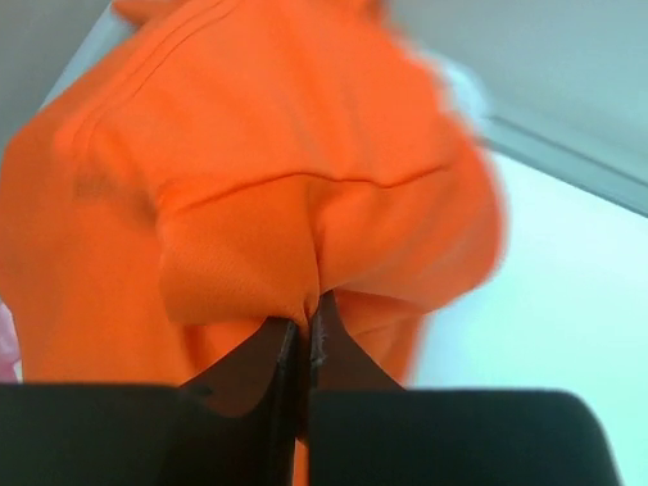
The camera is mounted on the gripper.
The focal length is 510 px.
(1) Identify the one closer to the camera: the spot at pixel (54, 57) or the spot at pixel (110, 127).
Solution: spot at pixel (110, 127)
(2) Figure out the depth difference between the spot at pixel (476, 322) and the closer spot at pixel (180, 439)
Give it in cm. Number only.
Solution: 37.7
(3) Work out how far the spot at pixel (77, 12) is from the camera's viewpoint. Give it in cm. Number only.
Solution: 32.7
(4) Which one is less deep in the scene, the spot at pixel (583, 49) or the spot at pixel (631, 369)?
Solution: spot at pixel (583, 49)
